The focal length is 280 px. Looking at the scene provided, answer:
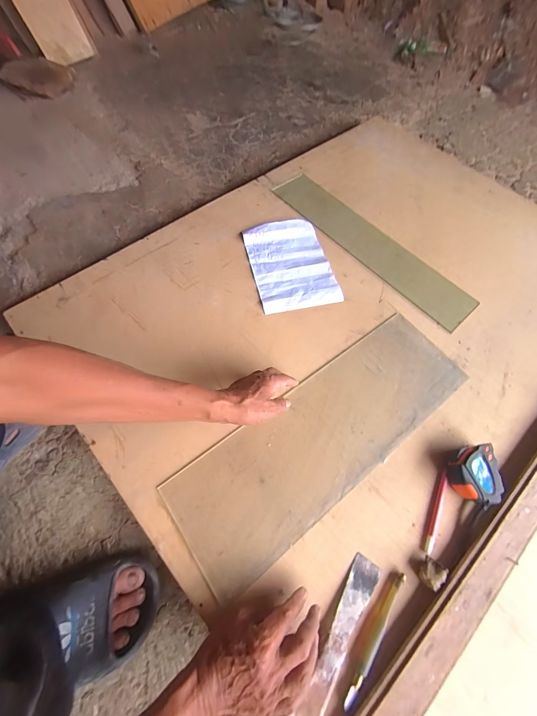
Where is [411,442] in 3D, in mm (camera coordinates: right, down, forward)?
(246, 145, 480)

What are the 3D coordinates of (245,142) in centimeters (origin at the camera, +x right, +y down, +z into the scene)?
(-7.4, -69.1, 89.6)

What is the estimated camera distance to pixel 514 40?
3.769 feet

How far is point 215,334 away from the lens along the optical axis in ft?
1.821

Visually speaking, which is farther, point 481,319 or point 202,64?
point 202,64

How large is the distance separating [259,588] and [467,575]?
0.935 feet

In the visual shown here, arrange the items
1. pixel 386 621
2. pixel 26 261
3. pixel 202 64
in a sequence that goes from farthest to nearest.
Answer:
pixel 202 64
pixel 26 261
pixel 386 621

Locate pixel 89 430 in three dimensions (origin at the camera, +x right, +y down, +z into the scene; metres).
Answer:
(-0.290, 0.118, 0.453)

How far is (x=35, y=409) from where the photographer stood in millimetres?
270

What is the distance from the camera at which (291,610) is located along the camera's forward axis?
1.110 feet

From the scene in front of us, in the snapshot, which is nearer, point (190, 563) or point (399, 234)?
point (190, 563)

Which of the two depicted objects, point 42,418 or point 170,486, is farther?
point 170,486

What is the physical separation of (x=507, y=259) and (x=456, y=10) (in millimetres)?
1342

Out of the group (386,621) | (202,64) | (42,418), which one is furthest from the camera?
(202,64)

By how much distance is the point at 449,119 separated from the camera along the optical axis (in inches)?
40.98

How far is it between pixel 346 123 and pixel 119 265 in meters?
0.919

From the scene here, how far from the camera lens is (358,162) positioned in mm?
801

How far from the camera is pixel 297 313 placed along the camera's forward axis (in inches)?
23.01

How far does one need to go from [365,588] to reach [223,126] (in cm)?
124.9

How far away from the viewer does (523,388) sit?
0.538 metres

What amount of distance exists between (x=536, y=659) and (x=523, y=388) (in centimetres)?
40.3

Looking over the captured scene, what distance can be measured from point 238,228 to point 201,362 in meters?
0.354

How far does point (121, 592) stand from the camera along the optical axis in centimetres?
38.5
